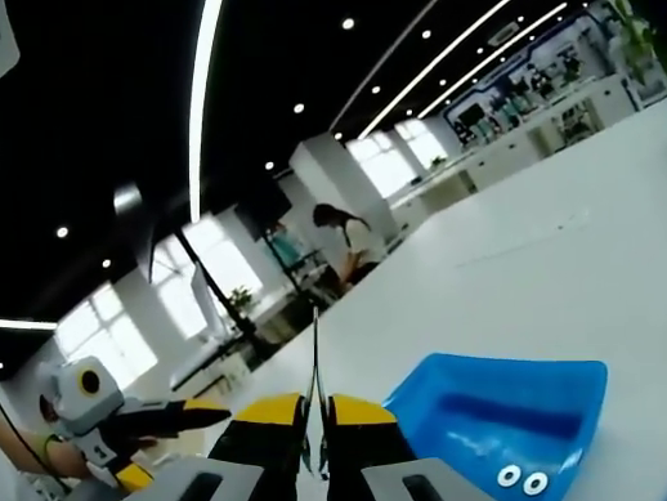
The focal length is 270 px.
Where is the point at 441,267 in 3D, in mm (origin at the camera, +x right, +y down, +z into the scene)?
(234, 34, 558)

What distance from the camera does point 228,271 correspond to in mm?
4251

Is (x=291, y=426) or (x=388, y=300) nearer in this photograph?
(x=291, y=426)

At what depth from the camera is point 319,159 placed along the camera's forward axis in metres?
4.205

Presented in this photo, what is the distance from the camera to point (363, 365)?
39.1 cm

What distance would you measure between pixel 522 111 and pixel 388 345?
222.60 inches

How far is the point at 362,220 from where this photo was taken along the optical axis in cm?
219.7

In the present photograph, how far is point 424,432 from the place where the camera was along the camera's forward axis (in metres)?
0.191

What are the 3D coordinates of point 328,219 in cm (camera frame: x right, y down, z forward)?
(-3.5, -24.7, 216.9)

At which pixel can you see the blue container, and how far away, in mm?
[501, 403], 159 mm

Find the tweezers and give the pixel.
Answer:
(314, 357)

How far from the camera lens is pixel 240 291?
3077 mm

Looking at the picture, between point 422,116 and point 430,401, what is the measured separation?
6.475m

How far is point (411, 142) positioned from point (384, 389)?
5.890m

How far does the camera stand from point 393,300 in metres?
0.567

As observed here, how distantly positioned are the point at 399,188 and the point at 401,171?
16.46 inches

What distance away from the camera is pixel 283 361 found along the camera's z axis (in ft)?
2.083

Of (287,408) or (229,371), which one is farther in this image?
(229,371)

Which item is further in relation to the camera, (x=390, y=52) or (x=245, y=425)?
(x=390, y=52)
